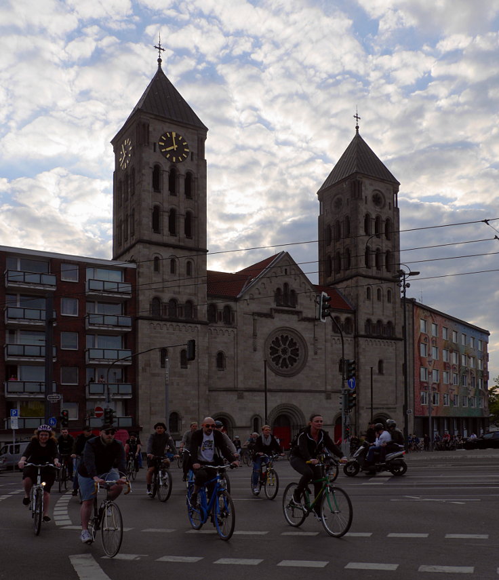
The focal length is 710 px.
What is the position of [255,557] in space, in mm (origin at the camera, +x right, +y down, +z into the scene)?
(71, 3311, 8734)

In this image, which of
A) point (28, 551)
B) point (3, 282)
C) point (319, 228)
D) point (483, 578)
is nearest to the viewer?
point (483, 578)

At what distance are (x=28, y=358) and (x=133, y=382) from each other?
7.71 m

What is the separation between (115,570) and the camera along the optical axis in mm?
8242

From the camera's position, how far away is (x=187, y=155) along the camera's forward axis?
56031 mm

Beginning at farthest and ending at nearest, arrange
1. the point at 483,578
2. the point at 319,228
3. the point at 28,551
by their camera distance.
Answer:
the point at 319,228, the point at 28,551, the point at 483,578

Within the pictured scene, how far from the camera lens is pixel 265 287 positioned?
5850 cm

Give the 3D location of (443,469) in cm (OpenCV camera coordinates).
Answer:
(680, 626, 2472)

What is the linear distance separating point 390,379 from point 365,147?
24.0 meters

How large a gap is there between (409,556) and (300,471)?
2.66 m

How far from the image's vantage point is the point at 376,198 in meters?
68.8

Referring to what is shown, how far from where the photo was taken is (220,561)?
8.58m

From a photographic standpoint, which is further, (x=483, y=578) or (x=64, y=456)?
(x=64, y=456)

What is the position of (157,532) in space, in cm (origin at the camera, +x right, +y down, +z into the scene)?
(-146, 385, 1120)

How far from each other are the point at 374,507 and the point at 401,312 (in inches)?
2140

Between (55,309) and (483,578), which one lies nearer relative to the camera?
(483,578)

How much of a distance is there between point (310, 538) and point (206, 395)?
139ft

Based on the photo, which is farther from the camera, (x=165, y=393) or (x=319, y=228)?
(x=319, y=228)

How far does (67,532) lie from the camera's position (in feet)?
37.6

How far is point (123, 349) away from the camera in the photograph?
48.5m

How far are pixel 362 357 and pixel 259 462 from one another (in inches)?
1837

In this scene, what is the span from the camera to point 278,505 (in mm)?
14875

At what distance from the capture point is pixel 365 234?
67000 millimetres
